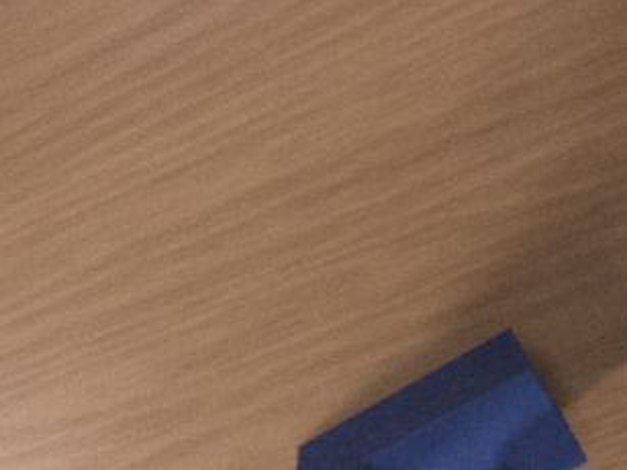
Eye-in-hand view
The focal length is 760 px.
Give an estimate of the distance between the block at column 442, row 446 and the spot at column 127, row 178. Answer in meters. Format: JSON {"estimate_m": 0.092}
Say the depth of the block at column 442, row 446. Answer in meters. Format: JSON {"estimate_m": 0.164}
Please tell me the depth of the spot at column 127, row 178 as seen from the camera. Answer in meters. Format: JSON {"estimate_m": 0.173}
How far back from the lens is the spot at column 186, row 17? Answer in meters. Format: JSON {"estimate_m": 0.163}
